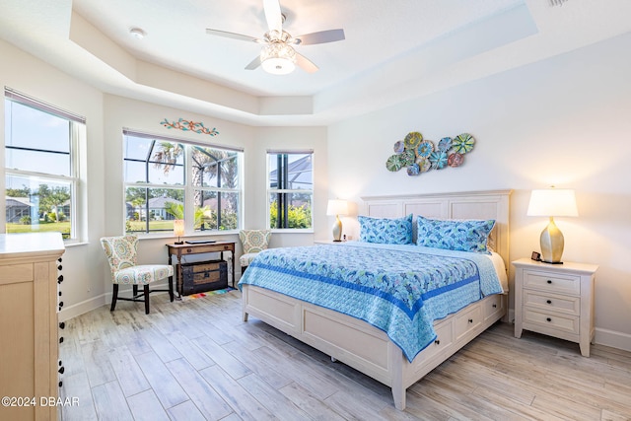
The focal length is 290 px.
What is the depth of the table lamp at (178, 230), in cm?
421.5
